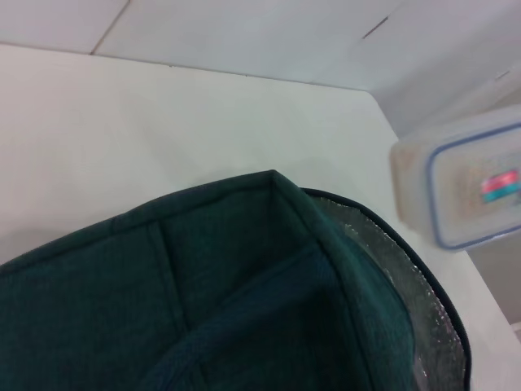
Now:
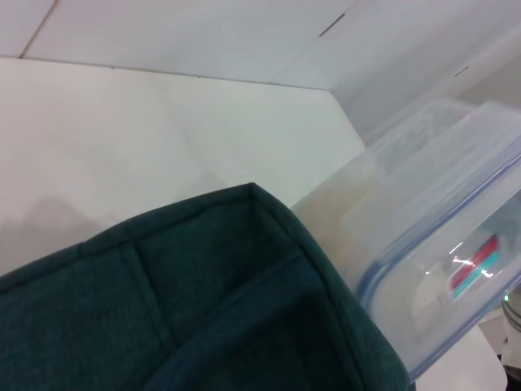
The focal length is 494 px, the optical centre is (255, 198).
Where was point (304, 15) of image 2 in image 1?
[349, 17]
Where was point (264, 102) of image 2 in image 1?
[307, 100]
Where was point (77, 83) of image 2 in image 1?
[140, 78]
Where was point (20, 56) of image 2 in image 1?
[92, 53]
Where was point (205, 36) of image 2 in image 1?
[256, 36]
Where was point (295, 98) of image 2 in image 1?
[336, 98]
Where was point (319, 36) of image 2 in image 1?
[363, 37]
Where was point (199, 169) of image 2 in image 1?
[246, 161]
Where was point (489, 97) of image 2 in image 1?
out of view
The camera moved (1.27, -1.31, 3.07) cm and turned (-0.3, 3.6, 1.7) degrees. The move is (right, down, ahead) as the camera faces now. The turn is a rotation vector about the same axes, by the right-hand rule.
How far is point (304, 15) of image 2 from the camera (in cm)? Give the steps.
Match in image 1: (349, 17)
Lens distortion: small
Without the rotation = (349, 17) rotated by (0.3, -3.6, -1.7) degrees = (312, 14)
Disparity in x = 312 - 304 = 8 px, too small to triangulate
Depth by eye ≈ 58.4 cm
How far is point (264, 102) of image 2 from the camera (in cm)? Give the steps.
Match in image 1: (307, 100)
Lens distortion: small
Without the rotation = (307, 100) rotated by (0.3, -3.6, -1.7) degrees = (273, 97)
Disparity in x = 273 - 264 = 9 px, too small to triangulate
Depth by eye ≈ 69.3 cm
